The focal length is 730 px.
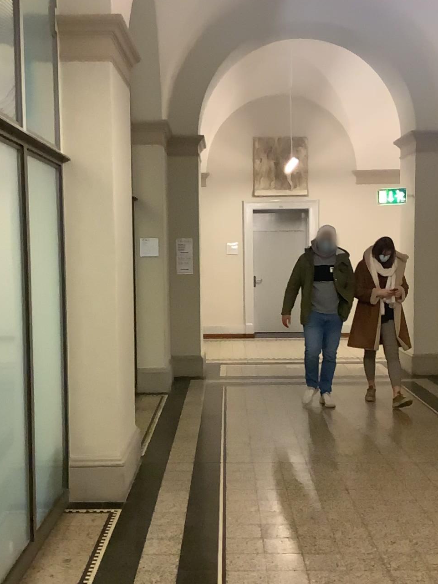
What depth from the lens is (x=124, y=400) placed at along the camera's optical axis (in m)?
4.98

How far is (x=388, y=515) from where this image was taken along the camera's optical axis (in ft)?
14.0

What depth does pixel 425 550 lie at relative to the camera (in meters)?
3.78

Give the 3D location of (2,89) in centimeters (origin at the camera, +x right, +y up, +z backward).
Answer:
(-95, 89, -320)

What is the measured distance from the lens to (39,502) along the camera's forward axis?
13.5 ft

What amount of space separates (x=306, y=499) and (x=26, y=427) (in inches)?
73.1

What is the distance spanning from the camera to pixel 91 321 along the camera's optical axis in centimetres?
462

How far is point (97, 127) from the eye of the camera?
15.2 feet

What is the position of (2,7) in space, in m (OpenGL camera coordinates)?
(-0.98, 1.29, -3.29)

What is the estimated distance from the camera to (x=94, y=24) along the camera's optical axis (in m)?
4.58

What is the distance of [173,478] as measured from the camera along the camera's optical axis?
4.99 meters

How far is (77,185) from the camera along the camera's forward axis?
4.50 m

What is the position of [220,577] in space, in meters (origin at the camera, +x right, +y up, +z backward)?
(0.01, -1.38, -3.50)
